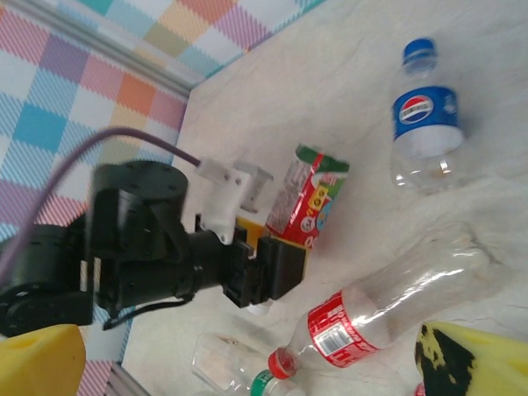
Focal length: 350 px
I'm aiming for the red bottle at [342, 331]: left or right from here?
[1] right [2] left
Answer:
[1] right
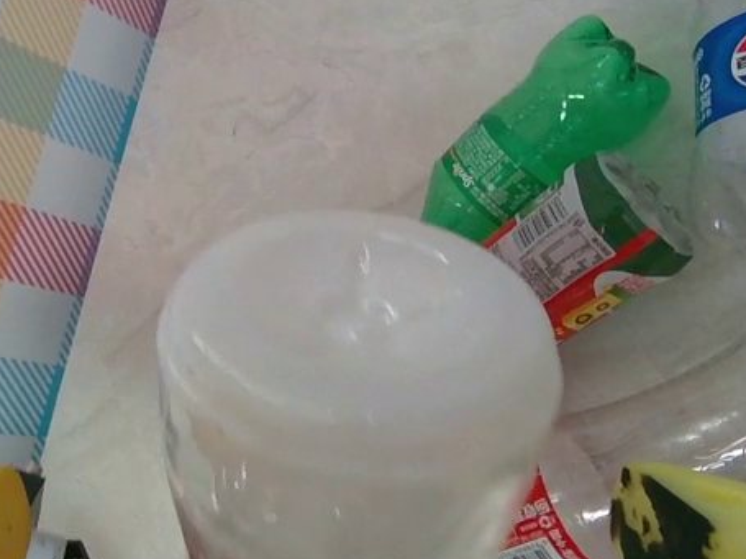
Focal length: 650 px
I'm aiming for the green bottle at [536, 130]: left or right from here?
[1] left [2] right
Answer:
[2] right
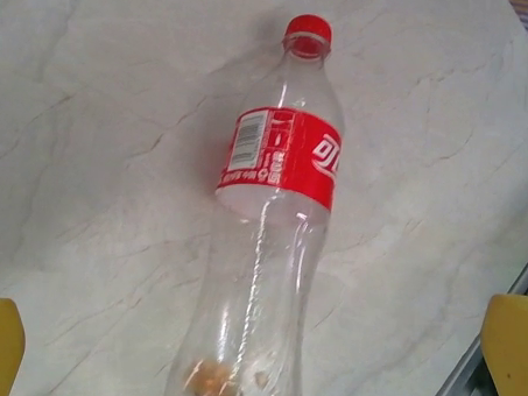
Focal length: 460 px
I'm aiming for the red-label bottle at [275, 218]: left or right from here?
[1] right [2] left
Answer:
[1] right
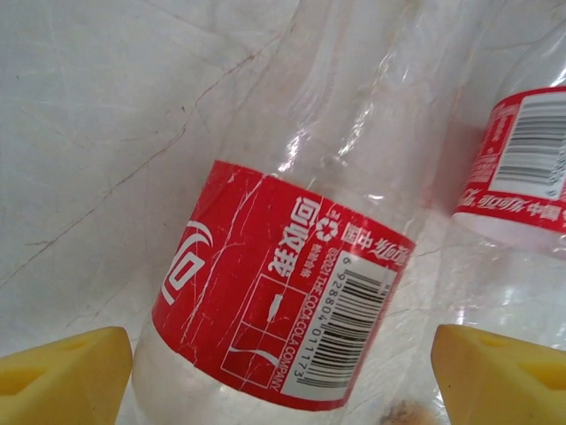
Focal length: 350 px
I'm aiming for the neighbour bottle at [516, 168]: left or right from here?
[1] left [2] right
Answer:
[2] right
